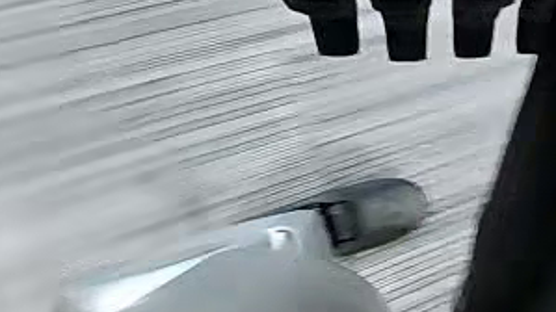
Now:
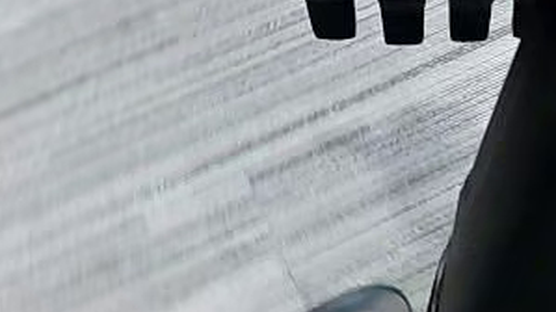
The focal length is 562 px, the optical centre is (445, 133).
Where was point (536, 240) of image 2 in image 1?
on the gripper
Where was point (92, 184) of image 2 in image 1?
[209, 36]
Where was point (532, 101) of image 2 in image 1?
on the gripper
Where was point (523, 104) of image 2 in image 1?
on the gripper
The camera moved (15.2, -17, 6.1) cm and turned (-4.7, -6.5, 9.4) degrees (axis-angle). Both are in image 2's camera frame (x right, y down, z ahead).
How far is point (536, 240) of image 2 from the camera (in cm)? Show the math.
In image 1: it moves with the camera, so can't triangulate
Depth by eye ~ 6.7 cm
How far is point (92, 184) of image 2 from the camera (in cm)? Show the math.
In image 1: (209, 36)
Lens distortion: small
Without the rotation = (209, 36) rotated by (4.7, 6.5, -9.4) degrees = (262, 27)
Shift in x = 262 - 92 = 170 px
Pixels from centre = 262 - 445 = -183 px
Depth = (focal length * move right - pixels from centre * move ahead) / shift = (562 * 15.2 - (-183) * 6.1) / 170 = (8542.4 - (-1116.3)) / 170 = 9658.7 / 170 = 56.8 cm
